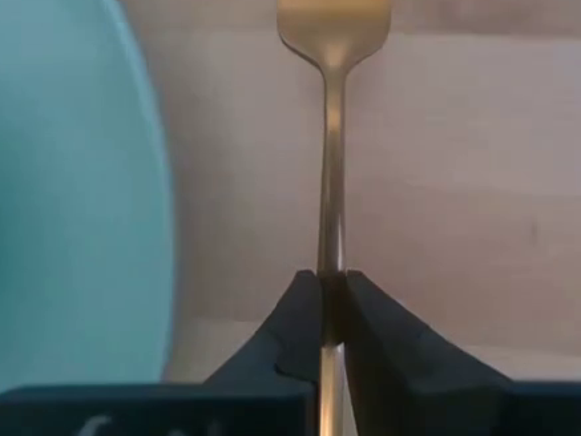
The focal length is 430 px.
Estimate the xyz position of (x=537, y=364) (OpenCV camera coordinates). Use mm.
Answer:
(73, 44, 125)

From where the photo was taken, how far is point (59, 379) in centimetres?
14.0

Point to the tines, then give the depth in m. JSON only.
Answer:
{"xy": [330, 4], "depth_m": 0.118}

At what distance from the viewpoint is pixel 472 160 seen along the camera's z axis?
126mm

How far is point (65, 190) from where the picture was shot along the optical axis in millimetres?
141

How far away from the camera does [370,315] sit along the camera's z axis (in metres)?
0.076

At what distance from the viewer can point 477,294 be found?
127mm

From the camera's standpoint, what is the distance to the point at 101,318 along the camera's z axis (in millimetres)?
138

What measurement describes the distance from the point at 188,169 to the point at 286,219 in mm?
36

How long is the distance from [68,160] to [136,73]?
0.119 feet

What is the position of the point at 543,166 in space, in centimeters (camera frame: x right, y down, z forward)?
(7.3, -1.5, 12.3)

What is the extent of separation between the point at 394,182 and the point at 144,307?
0.283 ft

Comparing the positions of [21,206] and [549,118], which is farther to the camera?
[21,206]

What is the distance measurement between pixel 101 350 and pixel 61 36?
0.329ft

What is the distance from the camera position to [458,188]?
0.127 m

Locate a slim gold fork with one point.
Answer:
(330,138)

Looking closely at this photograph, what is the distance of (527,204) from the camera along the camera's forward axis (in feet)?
0.407
